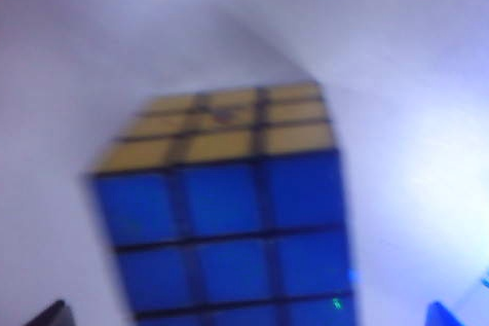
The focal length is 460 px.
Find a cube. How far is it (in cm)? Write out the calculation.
Location: (218, 186)
Edge pixels: (109, 239), (346, 213)
Span in pixels = √((346 − 109)² + (239 − 213)²) = 238 px
Physical span ≈ 5.5 cm
Depth = focal length × physical span ÷ span in pixels = 460 × 5.5 ÷ 238 = 10.6 cm
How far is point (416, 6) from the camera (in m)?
0.15
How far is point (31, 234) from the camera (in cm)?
17.1
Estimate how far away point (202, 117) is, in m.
0.13
